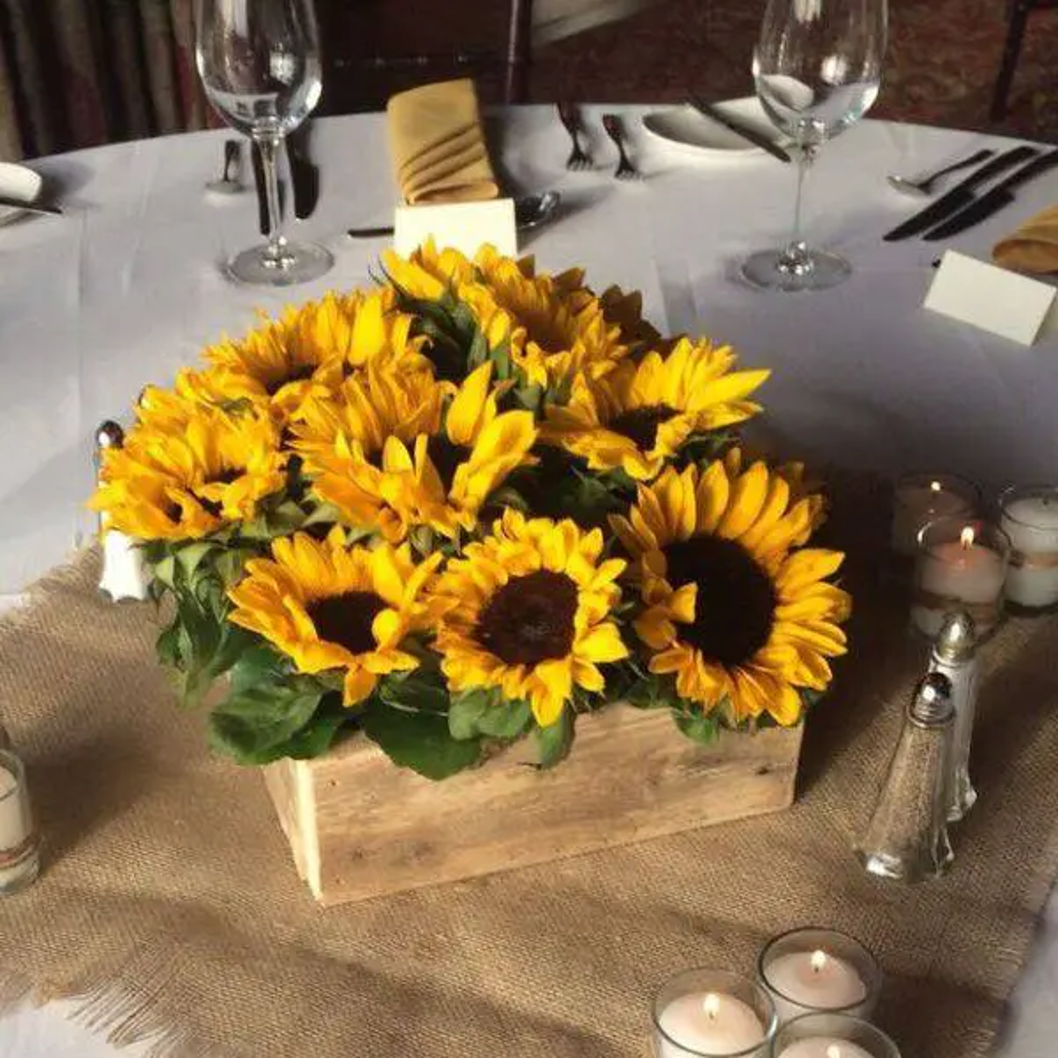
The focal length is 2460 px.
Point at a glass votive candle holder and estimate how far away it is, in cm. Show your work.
Location: (833, 1039)
Opposite edges: (776, 1035), (896, 1046)
Size in the image = sqrt((896 - 776)^2 + (1046 - 1035)^2) = 121 px
True size ≈ 6.1 cm
Distance from the camera = focal length * true size / size in the image = 2460 * 6.1 / 121 = 124.0 cm
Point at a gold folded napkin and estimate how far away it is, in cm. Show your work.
Location: (439, 145)
Opposite edges: (424, 85), (455, 201)
Size in the image = sqrt((455 - 424)^2 + (201 - 85)^2) = 120 px
True size ≈ 9.8 cm
Distance from the camera = focal length * true size / size in the image = 2460 * 9.8 / 120 = 200.9 cm
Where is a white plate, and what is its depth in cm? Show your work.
Location: (711, 131)
Opposite edges: (644, 127), (780, 133)
Size in the image = sqrt((780 - 644)^2 + (133 - 127)^2) = 136 px
True size ≈ 11.7 cm
Distance from the camera = focal length * true size / size in the image = 2460 * 11.7 / 136 = 211.6 cm
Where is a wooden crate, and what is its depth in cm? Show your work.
Location: (517, 801)
Opposite edges: (290, 833), (792, 764)
Size in the image = sqrt((792 - 290)^2 + (833 - 764)^2) = 507 px
True size ≈ 28.1 cm
Distance from the camera = focal length * true size / size in the image = 2460 * 28.1 / 507 = 136.3 cm
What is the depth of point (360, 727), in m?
1.32
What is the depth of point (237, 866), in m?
1.37
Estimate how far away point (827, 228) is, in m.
1.98
